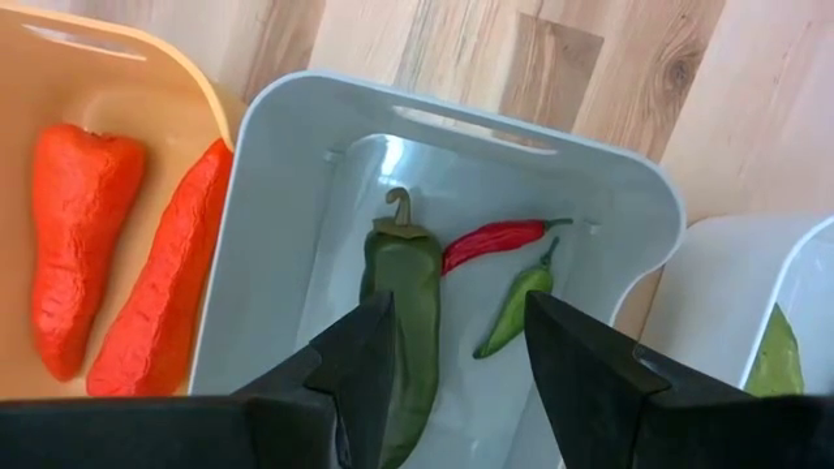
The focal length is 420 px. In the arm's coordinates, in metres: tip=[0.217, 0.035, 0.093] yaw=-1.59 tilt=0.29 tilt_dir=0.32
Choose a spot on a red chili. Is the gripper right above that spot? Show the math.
Red chili: at (495, 240)
Spot straight below the gripper: (463, 264)
Offset right in the image ≈ 0.016 m
Offset up in the image ≈ 0.011 m
Image right, in the arm's axes = (cos(yaw), sin(yaw)) = (cos(-1.59), sin(-1.59)) = (-0.019, -1.000)
Image up, in the arm's axes = (-sin(yaw), cos(yaw)) = (1.000, -0.019)
Move = offset right × image right + offset up × image up = 0.016 × (-0.019, -1.000) + 0.011 × (1.000, -0.019) = (0.011, -0.016) m
Target = tip + move = (0.217, 0.035) + (0.011, -0.016) = (0.228, 0.019) m
Length of the move = √(0.011² + (-0.016)²) = 0.019 m
Lined up (within 0.02 m)? 0.019 < 0.02, so yes
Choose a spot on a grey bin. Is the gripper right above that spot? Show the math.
Grey bin: at (326, 143)
Spot straight below the gripper: (463, 264)
Offset right in the image ≈ -0.061 m
Offset up in the image ≈ 0.057 m
Image right, in the arm's axes = (cos(yaw), sin(yaw)) = (cos(-1.59), sin(-1.59)) = (-0.019, -1.000)
Image up, in the arm's axes = (-sin(yaw), cos(yaw)) = (1.000, -0.019)
Move = offset right × image right + offset up × image up = -0.061 × (-0.019, -1.000) + 0.057 × (1.000, -0.019) = (0.058, 0.060) m
Target = tip + move = (0.217, 0.035) + (0.058, 0.060) = (0.275, 0.095) m
Length of the move = √(0.058² + 0.060²) = 0.083 m
Lined up (within 0.02 m)? 0.083 ≥ 0.02, so no
